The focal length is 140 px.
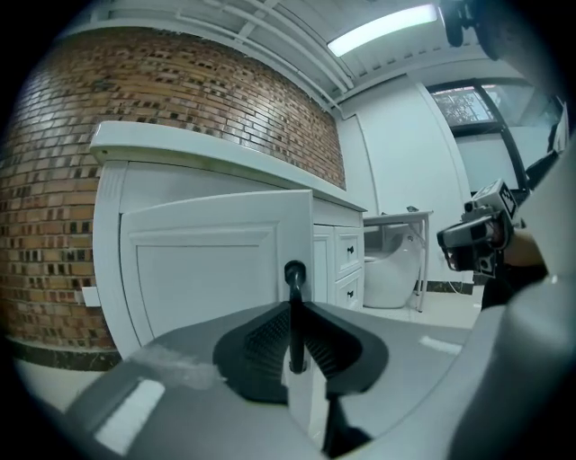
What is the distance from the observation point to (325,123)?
1.672 m

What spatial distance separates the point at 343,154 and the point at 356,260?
1.906m

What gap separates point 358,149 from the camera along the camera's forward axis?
1.737 m

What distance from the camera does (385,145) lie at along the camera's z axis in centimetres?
145.3

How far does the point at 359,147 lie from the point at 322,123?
25.79 inches

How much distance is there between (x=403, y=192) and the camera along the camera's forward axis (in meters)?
1.344

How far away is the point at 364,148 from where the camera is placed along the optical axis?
5.508 ft

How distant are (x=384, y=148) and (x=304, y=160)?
49.60 inches

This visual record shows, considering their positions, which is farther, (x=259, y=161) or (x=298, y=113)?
(x=298, y=113)

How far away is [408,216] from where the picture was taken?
2.845ft

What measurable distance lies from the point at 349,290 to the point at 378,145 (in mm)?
1995

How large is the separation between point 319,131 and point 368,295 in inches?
76.00

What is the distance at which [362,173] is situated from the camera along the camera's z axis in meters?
1.721

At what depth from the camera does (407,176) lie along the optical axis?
1.299m

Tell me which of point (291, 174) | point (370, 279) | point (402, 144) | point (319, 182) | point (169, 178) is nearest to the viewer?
point (169, 178)

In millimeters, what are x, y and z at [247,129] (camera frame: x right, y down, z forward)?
(-297, -717, 801)

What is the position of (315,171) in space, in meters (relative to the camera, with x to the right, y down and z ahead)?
(0.266, -0.638, 1.347)

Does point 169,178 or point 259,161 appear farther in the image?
point 259,161

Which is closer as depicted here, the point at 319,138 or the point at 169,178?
the point at 169,178

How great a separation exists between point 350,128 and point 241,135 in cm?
198.1

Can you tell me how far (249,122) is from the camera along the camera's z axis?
810 millimetres

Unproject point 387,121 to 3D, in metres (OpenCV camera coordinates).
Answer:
(1.400, -1.588, 1.382)

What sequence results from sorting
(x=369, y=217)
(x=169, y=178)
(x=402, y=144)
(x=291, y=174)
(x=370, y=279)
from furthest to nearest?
(x=402, y=144) → (x=369, y=217) → (x=370, y=279) → (x=291, y=174) → (x=169, y=178)
